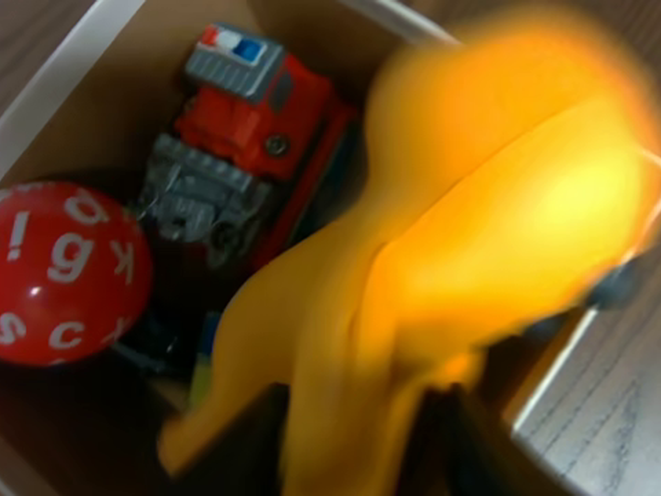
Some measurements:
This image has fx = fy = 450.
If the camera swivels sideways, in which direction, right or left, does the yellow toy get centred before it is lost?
Right.
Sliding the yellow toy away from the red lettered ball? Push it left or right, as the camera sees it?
Right.
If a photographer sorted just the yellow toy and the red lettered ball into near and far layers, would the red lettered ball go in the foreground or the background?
The background.
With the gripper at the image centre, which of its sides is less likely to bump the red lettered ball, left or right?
Right.
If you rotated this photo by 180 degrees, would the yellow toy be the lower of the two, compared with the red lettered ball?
Yes.
